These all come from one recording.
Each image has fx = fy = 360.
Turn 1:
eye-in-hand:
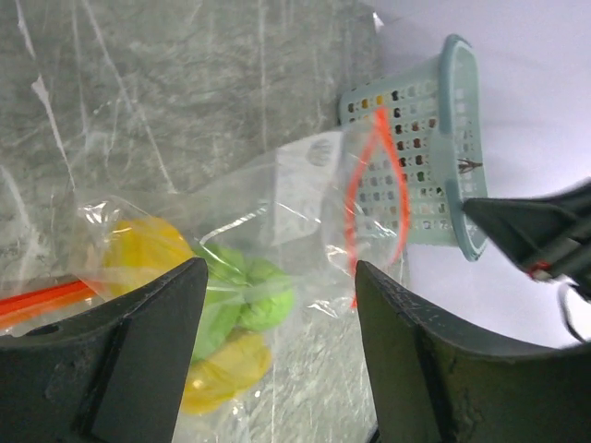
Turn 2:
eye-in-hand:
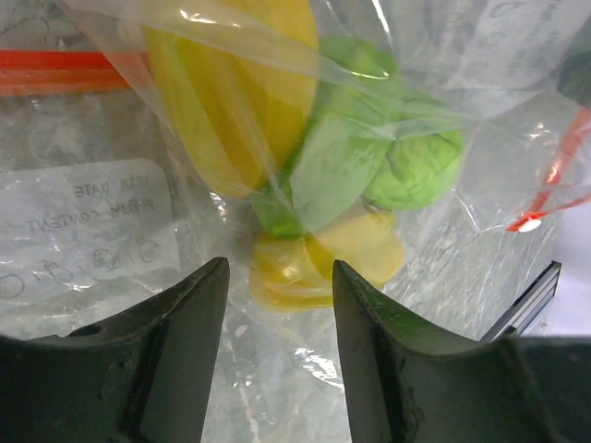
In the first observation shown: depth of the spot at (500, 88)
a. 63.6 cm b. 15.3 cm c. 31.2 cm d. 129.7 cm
a
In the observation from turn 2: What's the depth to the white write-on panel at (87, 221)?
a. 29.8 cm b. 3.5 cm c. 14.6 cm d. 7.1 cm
c
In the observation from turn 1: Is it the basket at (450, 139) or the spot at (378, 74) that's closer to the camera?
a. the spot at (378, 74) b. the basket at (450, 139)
b
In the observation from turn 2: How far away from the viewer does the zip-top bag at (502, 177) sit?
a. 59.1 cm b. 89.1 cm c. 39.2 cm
c
